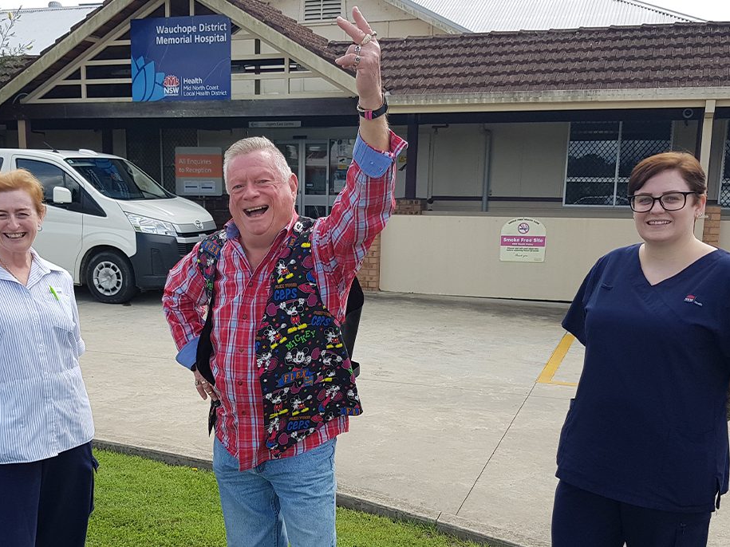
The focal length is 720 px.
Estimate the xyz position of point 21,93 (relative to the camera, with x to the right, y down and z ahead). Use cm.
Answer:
(-586, -308, 1208)

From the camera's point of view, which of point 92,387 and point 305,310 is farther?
point 92,387

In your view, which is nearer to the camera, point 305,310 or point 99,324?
point 305,310

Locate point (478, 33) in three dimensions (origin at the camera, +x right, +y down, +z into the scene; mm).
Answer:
(1868, -3968, 12055)

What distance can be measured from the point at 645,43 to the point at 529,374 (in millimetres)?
6576

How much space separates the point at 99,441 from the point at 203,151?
35.0 feet

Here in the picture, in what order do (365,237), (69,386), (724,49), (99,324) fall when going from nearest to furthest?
(365,237), (69,386), (99,324), (724,49)

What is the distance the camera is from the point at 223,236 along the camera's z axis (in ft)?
7.86

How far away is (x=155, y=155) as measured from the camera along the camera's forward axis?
14.8 metres

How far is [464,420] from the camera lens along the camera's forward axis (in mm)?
5302

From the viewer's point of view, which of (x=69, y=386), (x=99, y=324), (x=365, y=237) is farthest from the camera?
(x=99, y=324)

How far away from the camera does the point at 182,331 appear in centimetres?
252

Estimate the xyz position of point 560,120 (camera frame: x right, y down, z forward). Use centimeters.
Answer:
(317, -250, 1190)

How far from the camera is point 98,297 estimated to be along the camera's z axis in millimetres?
9821

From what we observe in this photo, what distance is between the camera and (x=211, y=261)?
7.92ft

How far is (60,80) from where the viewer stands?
1180cm

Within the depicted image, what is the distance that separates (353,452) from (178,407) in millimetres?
1595

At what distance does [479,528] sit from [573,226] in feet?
24.4

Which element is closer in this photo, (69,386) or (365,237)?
(365,237)

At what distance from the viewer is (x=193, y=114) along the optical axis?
37.8 feet

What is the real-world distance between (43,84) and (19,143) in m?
1.09

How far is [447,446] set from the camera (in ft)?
15.6

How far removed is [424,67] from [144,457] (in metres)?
8.51
